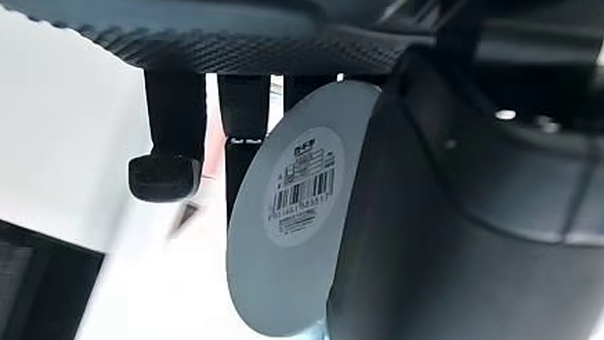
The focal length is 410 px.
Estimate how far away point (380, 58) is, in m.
0.085
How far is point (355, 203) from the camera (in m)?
0.065
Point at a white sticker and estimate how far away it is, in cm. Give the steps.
Position in the image: (307, 173)
Edge pixels: (282, 244), (327, 127)
Apparent size = sqrt((327 - 282)^2 + (244 - 127)^2) = 125 px
Actual size ≈ 2.9 cm
Depth = focal length * actual size / apparent size = 410 * 2.9 / 125 = 9.5 cm
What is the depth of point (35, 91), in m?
0.487
